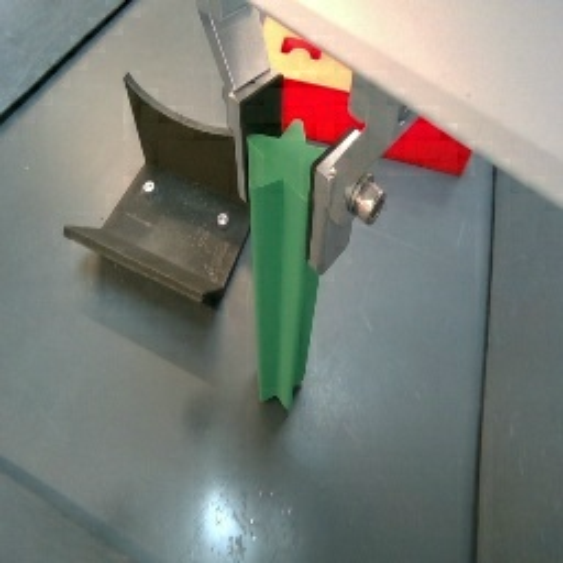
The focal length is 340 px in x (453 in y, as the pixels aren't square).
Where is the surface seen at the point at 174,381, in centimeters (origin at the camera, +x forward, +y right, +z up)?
(25.2, -7.4, -5.5)

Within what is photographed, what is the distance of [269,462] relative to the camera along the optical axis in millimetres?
230

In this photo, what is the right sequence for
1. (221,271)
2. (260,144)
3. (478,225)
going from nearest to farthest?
(260,144)
(221,271)
(478,225)

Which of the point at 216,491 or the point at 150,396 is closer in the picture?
the point at 216,491

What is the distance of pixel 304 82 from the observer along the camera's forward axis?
13.02 inches

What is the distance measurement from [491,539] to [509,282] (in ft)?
0.49

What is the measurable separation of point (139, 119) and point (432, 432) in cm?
30.5

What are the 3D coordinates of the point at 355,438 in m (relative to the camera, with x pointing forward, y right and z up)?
(0.239, 0.056, -0.083)

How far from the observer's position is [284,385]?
225 millimetres

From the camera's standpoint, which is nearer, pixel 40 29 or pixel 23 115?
pixel 23 115

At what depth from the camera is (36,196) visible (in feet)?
1.05

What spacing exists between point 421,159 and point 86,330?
33.4 centimetres

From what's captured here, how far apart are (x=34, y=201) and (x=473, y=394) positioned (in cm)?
39.9

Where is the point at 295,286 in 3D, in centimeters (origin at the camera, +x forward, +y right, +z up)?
(16.3, 1.0, -0.2)

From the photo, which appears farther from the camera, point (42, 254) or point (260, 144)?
point (42, 254)

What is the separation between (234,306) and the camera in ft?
0.92

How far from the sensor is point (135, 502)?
0.22 metres

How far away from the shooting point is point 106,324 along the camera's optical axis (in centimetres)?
26.9

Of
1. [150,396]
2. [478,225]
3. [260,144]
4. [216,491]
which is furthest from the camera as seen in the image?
[478,225]

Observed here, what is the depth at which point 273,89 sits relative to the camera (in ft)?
0.45

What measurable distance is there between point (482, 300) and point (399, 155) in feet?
0.45

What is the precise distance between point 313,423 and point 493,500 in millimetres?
117

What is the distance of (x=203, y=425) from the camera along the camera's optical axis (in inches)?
9.43
